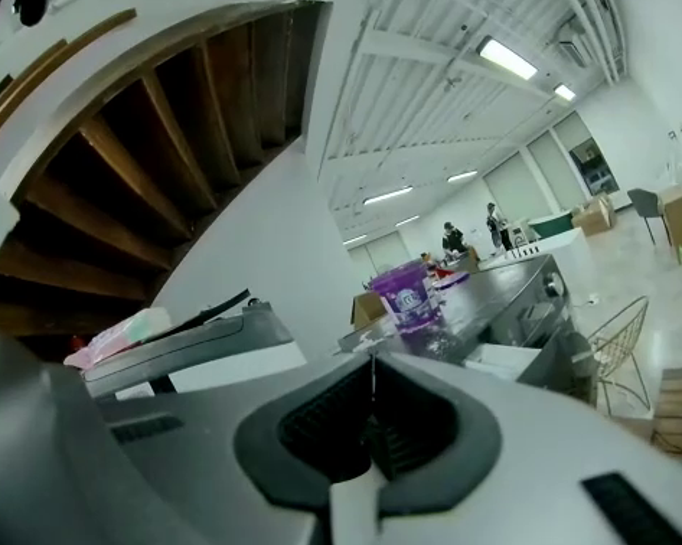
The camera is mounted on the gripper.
- Distance from camera: which is greater, the tub at (405, 293) or the spot at pixel (229, 364)?
= tub at (405, 293)
- Estimate, in the real 3D scene, the distance from the spot at pixel (225, 180) to the spot at pixel (196, 235). Use meters.
= 0.46
- Is the camera closer to the spot at pixel (238, 375) than to the spot at pixel (225, 180)?
= yep
- distance camera the spot at pixel (287, 88)
Use meters.
= 1.32
